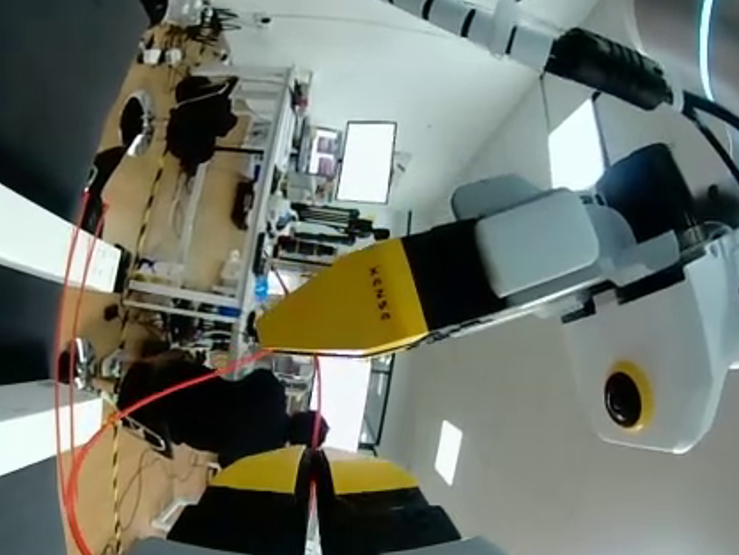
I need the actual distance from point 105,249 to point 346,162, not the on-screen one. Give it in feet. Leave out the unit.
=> 7.4
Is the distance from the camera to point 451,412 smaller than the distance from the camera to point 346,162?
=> No
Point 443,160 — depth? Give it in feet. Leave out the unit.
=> 14.8
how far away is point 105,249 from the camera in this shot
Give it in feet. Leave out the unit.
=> 1.3
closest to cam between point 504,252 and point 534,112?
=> point 504,252
